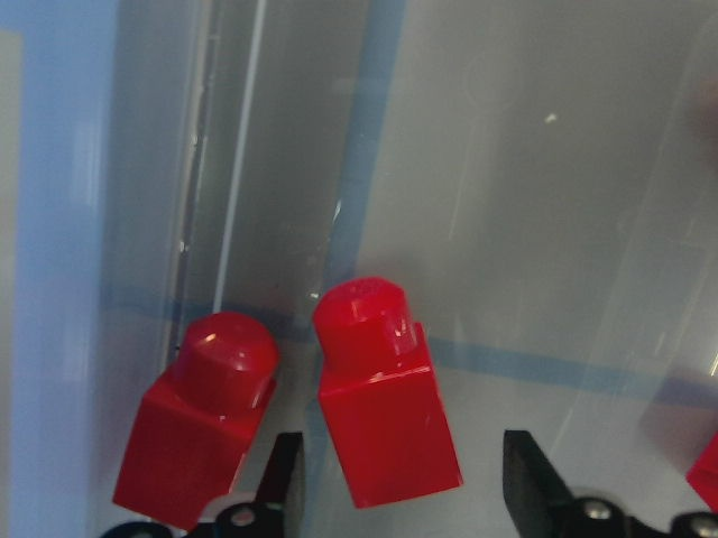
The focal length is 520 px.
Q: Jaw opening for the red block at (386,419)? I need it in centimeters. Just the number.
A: 3.2
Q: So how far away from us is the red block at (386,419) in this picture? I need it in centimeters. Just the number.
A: 13.8
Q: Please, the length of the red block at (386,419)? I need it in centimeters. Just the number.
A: 6.3
